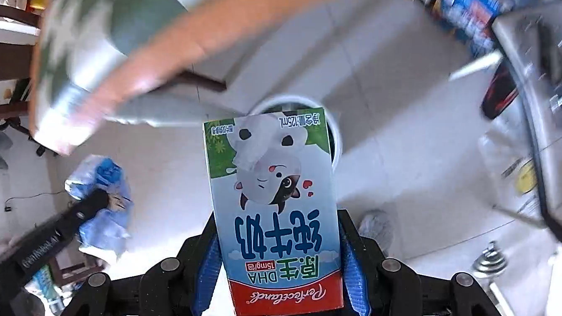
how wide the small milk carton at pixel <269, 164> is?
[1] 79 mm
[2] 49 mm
[2] 49 mm
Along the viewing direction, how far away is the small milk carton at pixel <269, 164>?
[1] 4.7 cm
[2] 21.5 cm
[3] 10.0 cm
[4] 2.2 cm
[3] 10.0 cm
